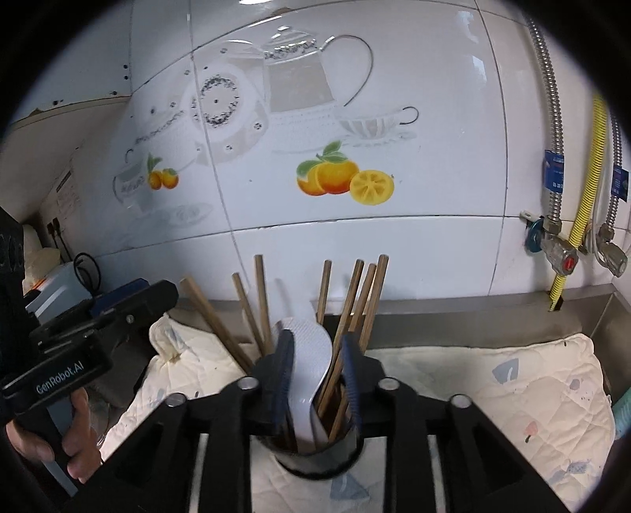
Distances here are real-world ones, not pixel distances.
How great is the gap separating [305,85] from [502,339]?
1.309ft

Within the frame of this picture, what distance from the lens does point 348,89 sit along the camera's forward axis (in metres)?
0.180

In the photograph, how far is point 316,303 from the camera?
321 millimetres

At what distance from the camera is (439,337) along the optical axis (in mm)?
277

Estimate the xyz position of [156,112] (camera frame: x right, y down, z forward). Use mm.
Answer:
(-211, -210, 214)

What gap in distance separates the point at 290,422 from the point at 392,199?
0.809 feet

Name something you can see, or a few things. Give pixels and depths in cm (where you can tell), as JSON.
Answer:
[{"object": "yellow hose", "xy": [588, 190]}, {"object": "white ceramic spoon", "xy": [310, 355], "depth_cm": 21.8}, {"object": "dark round utensil holder", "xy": [316, 462], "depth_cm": 16.4}, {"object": "pale quilted cloth", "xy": [532, 387]}]

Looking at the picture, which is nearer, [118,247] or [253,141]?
[253,141]

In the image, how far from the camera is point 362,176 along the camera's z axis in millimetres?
226

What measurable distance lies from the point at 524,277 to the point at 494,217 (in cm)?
10.6

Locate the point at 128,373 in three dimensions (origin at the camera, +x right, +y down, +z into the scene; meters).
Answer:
(-0.348, 0.189, 0.318)

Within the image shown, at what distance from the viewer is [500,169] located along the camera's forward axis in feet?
0.597

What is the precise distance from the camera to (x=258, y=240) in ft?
0.952

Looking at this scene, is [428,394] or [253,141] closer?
[253,141]

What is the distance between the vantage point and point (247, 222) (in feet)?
0.917

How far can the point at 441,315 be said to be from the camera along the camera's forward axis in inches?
10.31

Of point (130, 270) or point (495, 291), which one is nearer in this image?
point (495, 291)

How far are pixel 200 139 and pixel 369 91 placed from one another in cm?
19.4
